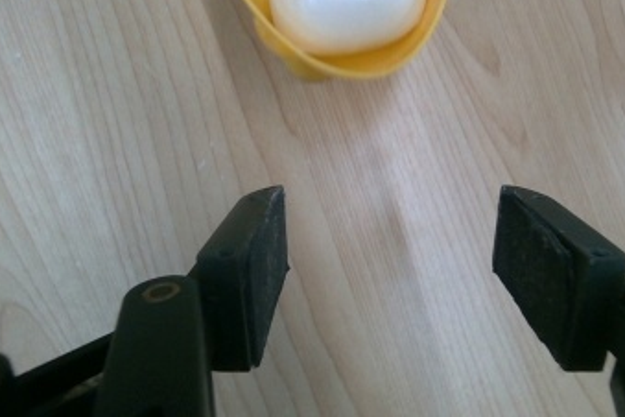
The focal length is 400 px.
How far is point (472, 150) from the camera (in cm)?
17.7
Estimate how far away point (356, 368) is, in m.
0.168
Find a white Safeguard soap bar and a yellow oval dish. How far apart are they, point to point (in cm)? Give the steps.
White Safeguard soap bar: at (340, 13), depth ~ 12.4 cm
Yellow oval dish: at (373, 63), depth ~ 13.0 cm
Difference in the image plane ~ 1.7 cm
Depth difference = 13.0 - 12.4 = 0.6 cm
Total distance = sqrt(difference in the image plane**2 + depth difference**2) = sqrt(1.7**2 + 0.6**2) = 1.8 cm
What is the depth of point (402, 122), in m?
0.175
